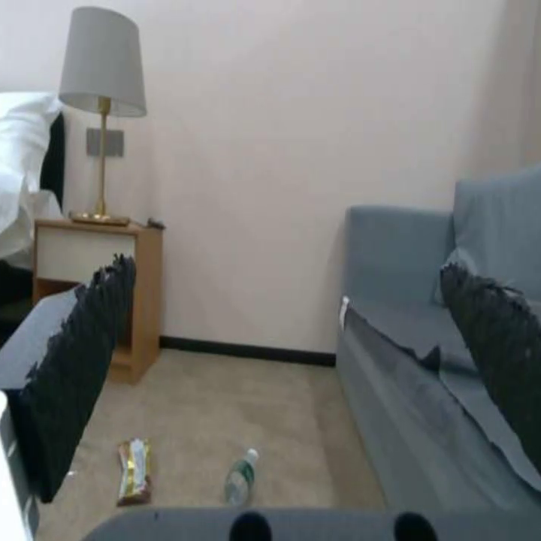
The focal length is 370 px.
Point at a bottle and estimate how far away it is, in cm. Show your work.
Pixel: (240, 474)
Endpoints: (227, 474), (254, 480)
Span in the image = √((254 - 227)² + (480 - 474)²) = 28 px
Actual span ≈ 6.9 cm
Distance from the camera = focal length · actual span / span in the image = 370 · 6.9 / 28 = 91.2 cm
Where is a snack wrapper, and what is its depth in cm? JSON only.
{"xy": [134, 470], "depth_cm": 90.6}
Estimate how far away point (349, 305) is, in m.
1.32
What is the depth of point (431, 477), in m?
0.59
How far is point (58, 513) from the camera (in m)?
0.79
